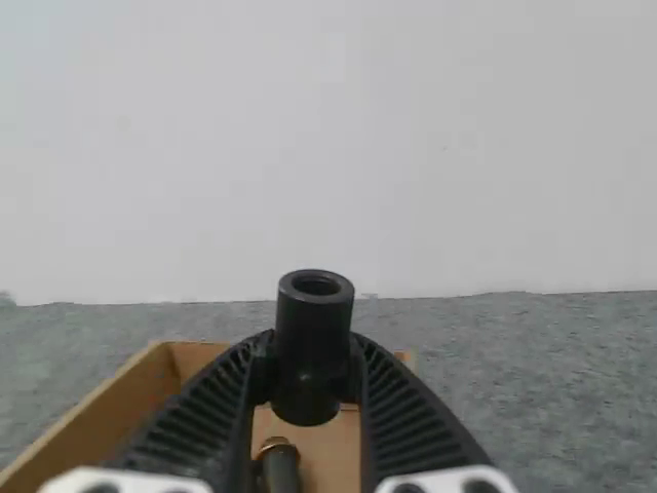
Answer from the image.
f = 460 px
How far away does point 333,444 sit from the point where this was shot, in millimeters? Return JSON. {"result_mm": 234}
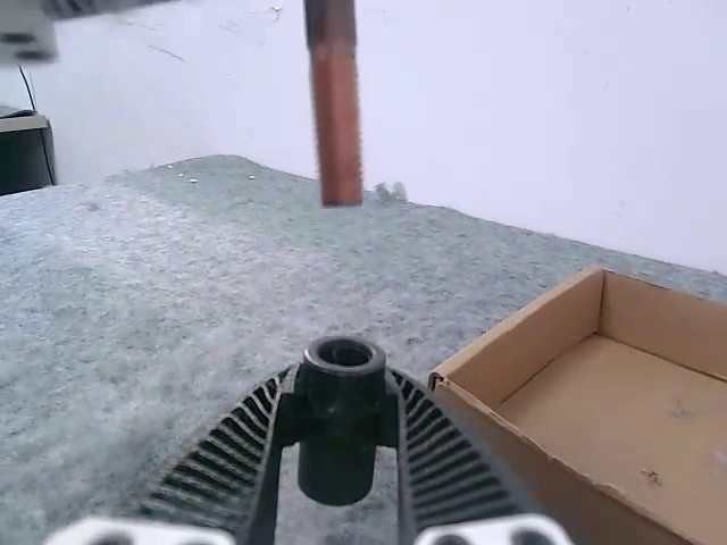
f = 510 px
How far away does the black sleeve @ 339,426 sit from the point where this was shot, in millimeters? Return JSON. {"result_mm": 112}
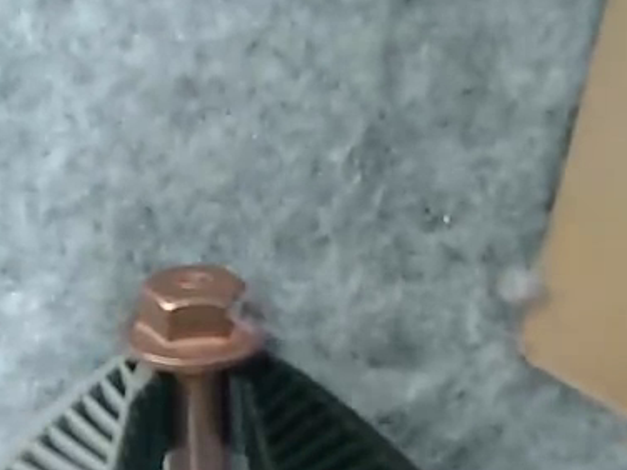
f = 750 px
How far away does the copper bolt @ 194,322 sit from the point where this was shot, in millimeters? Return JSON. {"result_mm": 105}
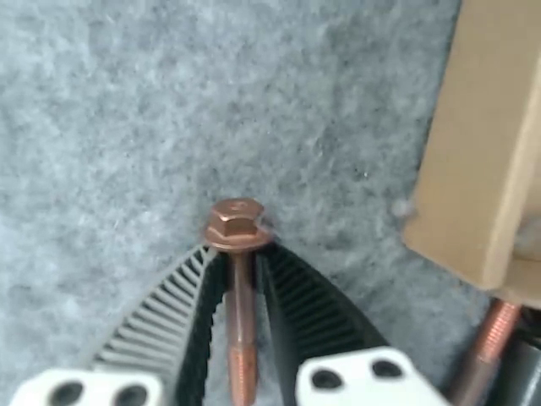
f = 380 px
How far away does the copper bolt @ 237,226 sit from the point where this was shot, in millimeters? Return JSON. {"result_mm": 107}
